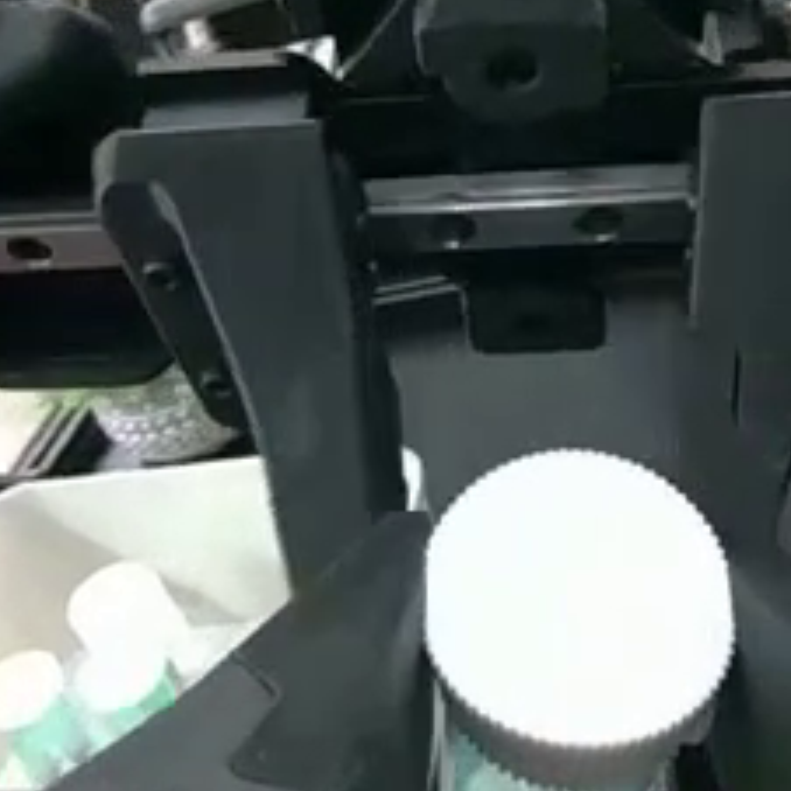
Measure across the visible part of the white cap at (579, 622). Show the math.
Real size ~ 2.7 cm
Edge pixels: (579, 453), (579, 785)
Size in pixels = 785 - 453 = 332 px
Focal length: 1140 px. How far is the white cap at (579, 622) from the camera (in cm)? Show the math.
Distance from the camera = focal length * real size / size in pixels = 1140 * 2.7 / 332 = 9.3 cm
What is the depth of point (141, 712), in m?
0.377
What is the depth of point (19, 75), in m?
0.138
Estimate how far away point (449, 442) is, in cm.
53.3
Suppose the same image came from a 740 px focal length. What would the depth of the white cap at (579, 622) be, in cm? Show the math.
Distance from the camera = focal length * real size / size in pixels = 740 * 2.7 / 332 = 6.0 cm
